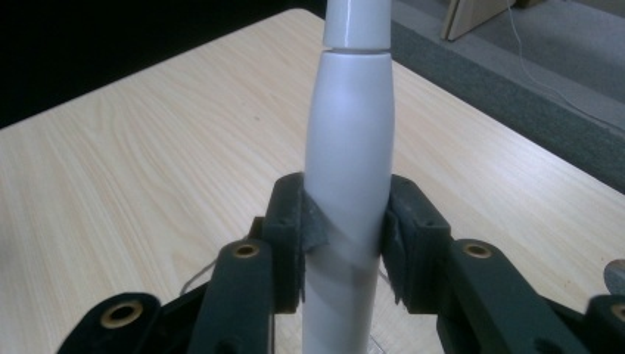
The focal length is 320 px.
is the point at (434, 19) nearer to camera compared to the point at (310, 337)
no
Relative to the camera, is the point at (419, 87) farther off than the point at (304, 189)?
yes
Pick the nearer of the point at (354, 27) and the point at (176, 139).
the point at (354, 27)
